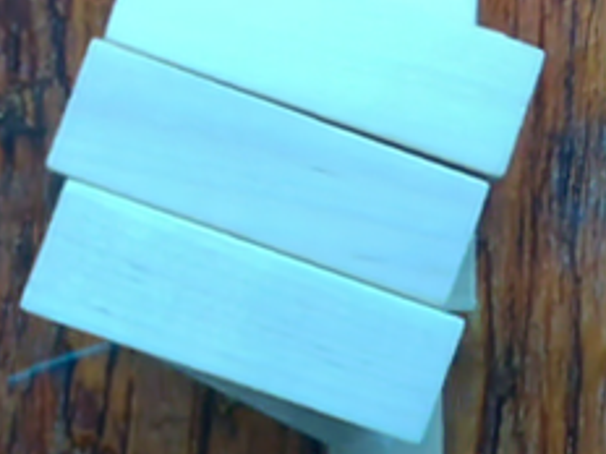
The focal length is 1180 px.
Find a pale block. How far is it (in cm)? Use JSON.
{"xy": [147, 280], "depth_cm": 21.0}
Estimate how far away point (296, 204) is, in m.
0.212
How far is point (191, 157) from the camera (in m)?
0.210
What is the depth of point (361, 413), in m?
0.213
